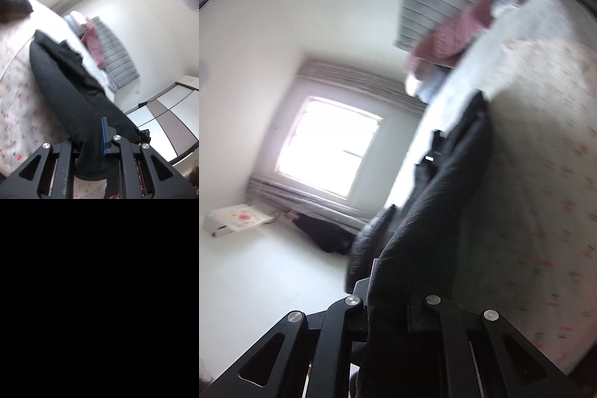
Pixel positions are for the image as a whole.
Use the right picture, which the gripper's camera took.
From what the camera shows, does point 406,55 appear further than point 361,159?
No

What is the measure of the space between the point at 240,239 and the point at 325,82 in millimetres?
2455

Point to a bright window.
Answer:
(328, 146)

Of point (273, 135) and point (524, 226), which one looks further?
point (273, 135)

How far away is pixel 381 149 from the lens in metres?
2.699

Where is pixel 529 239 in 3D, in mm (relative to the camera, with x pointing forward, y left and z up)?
(174, -152, -43)

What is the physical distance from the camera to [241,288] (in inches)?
35.86

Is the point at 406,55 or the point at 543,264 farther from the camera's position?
the point at 406,55

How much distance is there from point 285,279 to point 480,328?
1789 millimetres

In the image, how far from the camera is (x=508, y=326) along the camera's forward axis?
5.3 cm

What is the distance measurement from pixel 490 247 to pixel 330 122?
2932mm

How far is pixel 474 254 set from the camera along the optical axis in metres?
0.256

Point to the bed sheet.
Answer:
(561, 184)

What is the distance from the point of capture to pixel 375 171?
8.892 feet

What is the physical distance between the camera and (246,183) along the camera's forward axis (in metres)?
2.215

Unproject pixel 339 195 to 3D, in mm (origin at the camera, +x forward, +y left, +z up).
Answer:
(2725, 873, 64)

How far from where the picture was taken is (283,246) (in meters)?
1.859

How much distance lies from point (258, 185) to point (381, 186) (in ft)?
6.378

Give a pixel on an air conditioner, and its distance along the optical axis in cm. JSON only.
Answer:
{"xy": [236, 218], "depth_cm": 151.3}

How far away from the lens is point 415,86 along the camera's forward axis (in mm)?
1526
